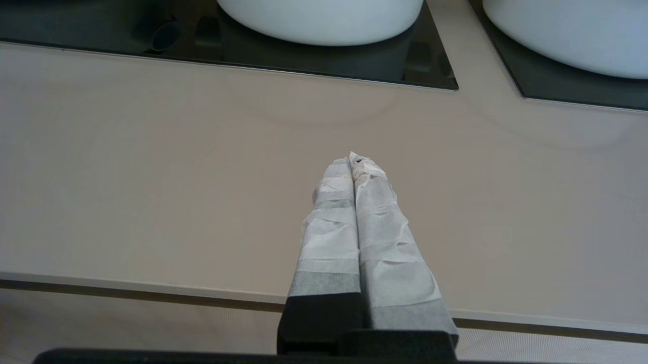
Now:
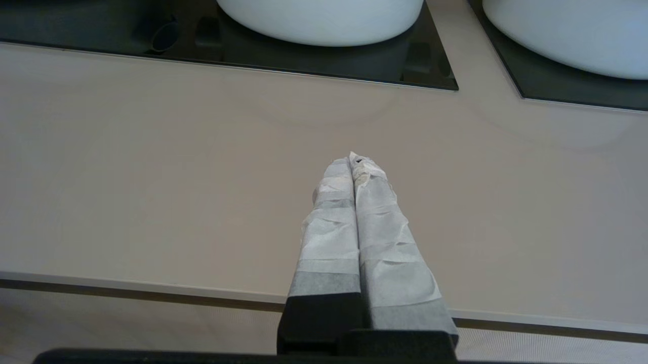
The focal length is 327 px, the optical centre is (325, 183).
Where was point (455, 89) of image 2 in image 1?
[455, 88]
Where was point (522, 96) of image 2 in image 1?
[523, 95]
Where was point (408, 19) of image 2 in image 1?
[408, 18]
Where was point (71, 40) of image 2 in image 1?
[71, 39]
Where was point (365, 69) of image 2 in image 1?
[365, 68]
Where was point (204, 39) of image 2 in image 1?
[204, 38]
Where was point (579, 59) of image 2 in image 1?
[580, 58]
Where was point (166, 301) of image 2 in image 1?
[167, 301]
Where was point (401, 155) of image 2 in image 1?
[402, 155]
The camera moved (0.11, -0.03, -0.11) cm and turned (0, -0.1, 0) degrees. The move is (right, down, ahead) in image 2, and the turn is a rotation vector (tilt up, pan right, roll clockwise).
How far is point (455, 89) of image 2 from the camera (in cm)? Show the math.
Match in image 1: (455, 88)
Lens distortion: small
With the camera's turn undone = (455, 88) rotated by (0, 0.1, 0) degrees = (456, 88)
Disparity in x = 456 - 455 = 1 px, too small to triangulate
Depth ≈ 39.6 cm
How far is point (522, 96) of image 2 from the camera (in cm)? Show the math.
Match in image 1: (523, 95)
Lens distortion: small
With the camera's turn undone = (523, 95) rotated by (0, 0.1, 0) degrees = (524, 95)
Disparity in x = 524 - 522 = 2 px, too small to triangulate
Depth ≈ 39.5 cm
